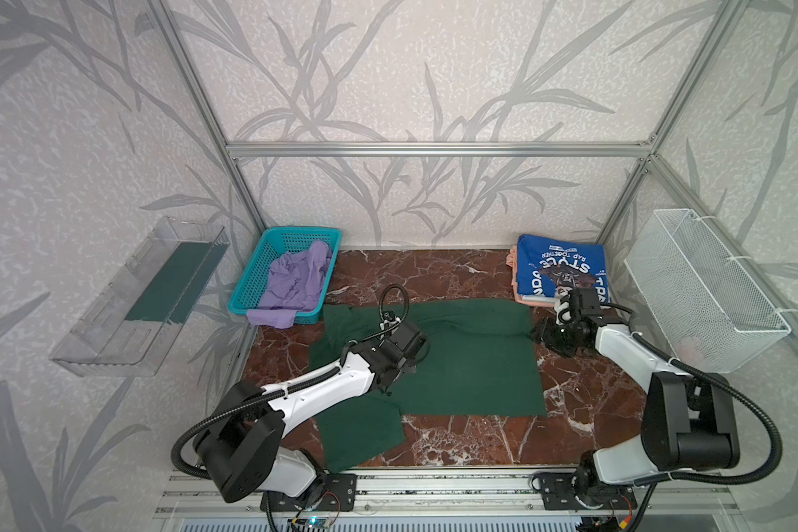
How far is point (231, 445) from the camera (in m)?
0.442
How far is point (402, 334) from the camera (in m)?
0.679
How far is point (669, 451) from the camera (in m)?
0.442
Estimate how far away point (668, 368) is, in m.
0.494
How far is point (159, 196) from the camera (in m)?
0.754
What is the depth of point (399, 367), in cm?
67.4
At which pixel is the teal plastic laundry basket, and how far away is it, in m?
(249, 294), 1.039 m
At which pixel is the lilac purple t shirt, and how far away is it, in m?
(296, 282), 1.122 m
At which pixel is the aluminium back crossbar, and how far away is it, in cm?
(617, 150), 96.9 cm
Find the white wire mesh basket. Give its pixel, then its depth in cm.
(705, 323), 79.1 cm
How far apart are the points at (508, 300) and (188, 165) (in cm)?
95.6
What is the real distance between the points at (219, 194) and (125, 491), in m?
0.724
